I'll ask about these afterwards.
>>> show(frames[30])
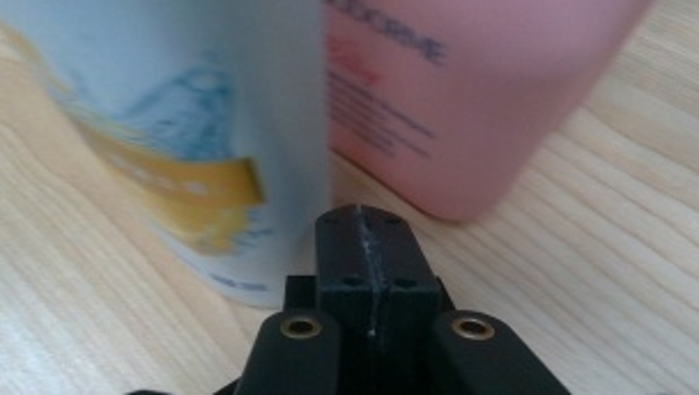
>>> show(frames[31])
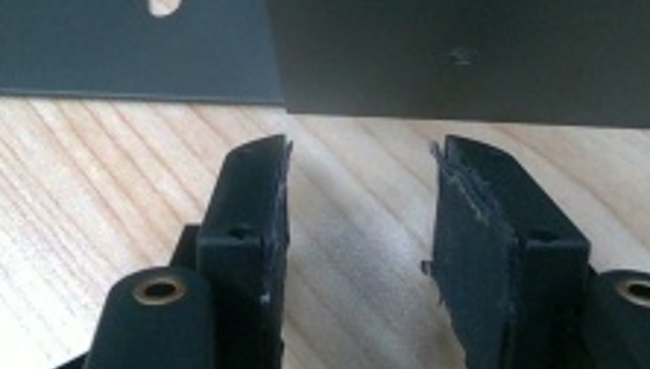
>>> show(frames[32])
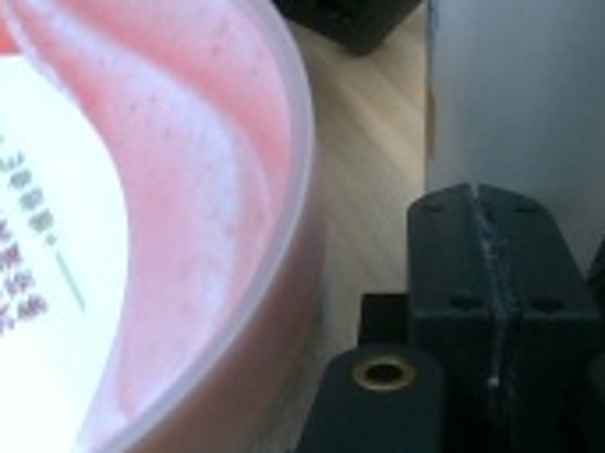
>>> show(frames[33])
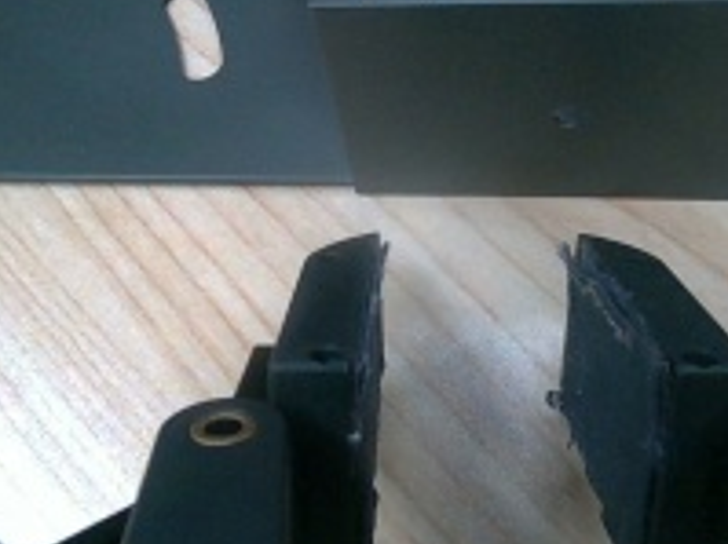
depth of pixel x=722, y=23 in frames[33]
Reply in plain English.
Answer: Close to 9.0 centimetres.
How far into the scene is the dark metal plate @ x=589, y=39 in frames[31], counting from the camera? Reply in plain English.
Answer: Maybe 10.0 centimetres.
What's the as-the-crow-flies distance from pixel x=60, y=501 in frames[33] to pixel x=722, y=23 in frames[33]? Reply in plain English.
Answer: Looks like 10.6 centimetres.
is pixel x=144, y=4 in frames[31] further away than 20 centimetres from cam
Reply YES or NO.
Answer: NO.
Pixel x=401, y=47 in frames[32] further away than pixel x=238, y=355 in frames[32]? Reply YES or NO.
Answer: YES.
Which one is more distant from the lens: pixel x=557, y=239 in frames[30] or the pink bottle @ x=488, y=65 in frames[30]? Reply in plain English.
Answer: Looks like pixel x=557, y=239 in frames[30].
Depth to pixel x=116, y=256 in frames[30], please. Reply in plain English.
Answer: Pixel x=116, y=256 in frames[30] sits about 13.6 centimetres away.
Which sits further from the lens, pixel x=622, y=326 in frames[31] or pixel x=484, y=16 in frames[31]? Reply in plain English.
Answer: Pixel x=484, y=16 in frames[31] is the more distant one.
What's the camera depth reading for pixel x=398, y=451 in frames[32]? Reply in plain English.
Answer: I'd say 6.2 centimetres.
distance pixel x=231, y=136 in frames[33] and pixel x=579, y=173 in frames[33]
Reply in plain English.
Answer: ~5.9 centimetres
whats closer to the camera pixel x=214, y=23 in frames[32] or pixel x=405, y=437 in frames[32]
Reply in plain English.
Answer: Pixel x=405, y=437 in frames[32], by the look of it.
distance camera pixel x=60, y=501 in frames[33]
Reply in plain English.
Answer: The depth is 11.3 centimetres.
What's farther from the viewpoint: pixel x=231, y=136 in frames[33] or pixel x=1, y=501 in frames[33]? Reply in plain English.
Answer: Pixel x=231, y=136 in frames[33] is deeper.
